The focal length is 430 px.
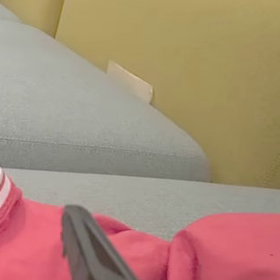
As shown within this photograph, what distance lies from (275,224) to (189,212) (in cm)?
15.8

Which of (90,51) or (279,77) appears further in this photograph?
(90,51)

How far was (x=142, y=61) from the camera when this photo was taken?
46.60 inches

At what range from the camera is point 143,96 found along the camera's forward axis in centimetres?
113.7

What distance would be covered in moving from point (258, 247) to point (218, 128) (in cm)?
63.6

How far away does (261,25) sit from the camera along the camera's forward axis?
2.955ft

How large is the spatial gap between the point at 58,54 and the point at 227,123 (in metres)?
0.518

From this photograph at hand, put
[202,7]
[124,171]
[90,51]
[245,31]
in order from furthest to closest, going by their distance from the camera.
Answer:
1. [90,51]
2. [202,7]
3. [245,31]
4. [124,171]

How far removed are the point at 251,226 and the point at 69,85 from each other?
0.630 m

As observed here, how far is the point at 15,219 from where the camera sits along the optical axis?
0.308m

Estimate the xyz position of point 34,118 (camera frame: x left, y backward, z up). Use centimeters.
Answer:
(16.4, -70.1, 3.8)

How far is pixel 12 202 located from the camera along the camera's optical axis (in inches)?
12.25

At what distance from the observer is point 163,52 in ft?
3.660

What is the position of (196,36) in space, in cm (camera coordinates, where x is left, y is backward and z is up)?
(-10.9, -103.0, 21.6)

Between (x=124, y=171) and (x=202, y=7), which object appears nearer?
(x=124, y=171)

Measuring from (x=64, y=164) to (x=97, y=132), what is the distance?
0.290 ft

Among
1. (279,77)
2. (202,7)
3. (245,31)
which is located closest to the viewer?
(279,77)

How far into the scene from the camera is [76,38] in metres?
1.550

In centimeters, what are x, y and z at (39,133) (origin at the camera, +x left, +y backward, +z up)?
(15.1, -68.0, 1.3)

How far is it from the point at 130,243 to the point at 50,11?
1577 mm

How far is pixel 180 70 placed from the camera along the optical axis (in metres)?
1.055

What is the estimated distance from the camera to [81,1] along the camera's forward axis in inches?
61.02
